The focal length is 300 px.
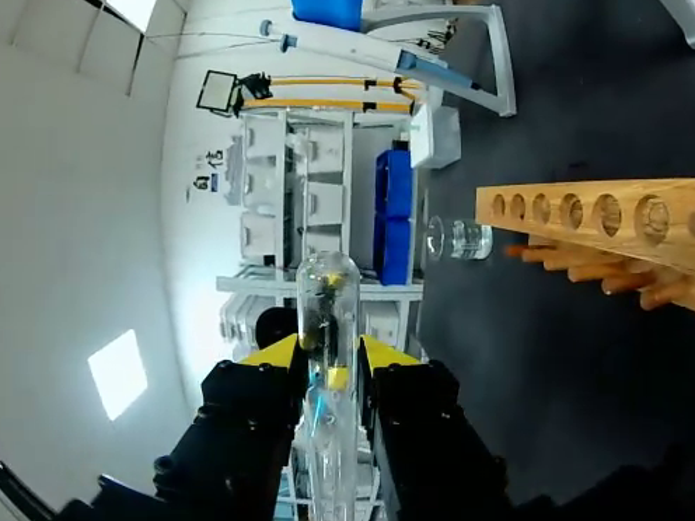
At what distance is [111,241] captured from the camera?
5.499 feet

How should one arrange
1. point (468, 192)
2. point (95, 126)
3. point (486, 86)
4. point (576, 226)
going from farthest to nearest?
1. point (95, 126)
2. point (468, 192)
3. point (486, 86)
4. point (576, 226)

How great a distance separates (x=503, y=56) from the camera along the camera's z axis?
0.270 m

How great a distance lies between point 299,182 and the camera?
2144 mm

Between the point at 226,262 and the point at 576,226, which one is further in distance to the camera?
the point at 226,262

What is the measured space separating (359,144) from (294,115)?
58.4cm

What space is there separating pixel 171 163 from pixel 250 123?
1.117 meters

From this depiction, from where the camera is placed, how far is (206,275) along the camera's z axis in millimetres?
2437

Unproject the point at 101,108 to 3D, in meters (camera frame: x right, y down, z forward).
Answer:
(-1.699, -1.001, 1.300)

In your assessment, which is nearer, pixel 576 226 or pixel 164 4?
pixel 576 226

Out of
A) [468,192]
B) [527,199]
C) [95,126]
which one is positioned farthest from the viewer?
[95,126]

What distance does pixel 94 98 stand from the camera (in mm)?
1196

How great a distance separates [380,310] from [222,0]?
3.283 metres

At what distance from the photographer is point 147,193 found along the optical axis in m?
2.084

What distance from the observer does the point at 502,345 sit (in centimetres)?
34.3

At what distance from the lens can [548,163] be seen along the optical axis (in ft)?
0.803

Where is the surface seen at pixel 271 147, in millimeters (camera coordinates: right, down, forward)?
(-485, -713, 1741)

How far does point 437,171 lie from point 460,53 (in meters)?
0.269

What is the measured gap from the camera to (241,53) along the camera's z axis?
203.0 centimetres

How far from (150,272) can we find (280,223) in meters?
1.452

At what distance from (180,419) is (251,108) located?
3.222 meters

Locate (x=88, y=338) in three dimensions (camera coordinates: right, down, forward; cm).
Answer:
(-176.3, 60.6, 140.9)
